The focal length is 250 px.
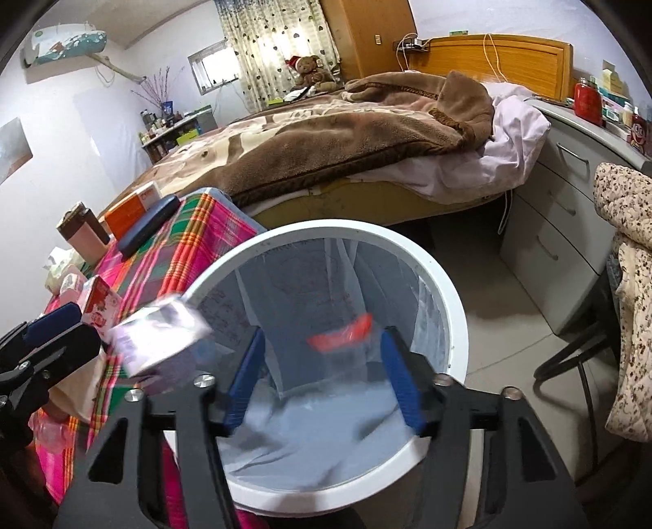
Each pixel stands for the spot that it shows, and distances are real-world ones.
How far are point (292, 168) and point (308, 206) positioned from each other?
0.10 m

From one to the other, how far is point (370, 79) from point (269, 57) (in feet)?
5.42

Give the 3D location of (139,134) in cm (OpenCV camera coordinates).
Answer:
(-187.6, -140.6, 181.9)

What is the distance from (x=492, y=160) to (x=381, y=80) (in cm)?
81.4

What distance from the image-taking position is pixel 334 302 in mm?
288

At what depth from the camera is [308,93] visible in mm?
1924

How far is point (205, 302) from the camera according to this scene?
0.762 feet

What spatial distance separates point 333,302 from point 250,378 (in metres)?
0.20

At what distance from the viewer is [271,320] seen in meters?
0.29

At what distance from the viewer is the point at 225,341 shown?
0.25 m

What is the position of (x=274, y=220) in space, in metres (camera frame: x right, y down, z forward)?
(-0.114, -0.125, 0.623)

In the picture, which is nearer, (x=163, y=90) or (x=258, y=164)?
(x=258, y=164)

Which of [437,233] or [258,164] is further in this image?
[437,233]

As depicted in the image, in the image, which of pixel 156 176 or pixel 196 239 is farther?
pixel 156 176

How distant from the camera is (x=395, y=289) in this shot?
227mm

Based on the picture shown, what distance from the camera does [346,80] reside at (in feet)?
6.43

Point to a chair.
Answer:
[628,285]

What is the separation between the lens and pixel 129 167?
1718 millimetres

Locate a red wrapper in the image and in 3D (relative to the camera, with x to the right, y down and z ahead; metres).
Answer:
[342, 332], at (0.027, 0.076, 0.300)
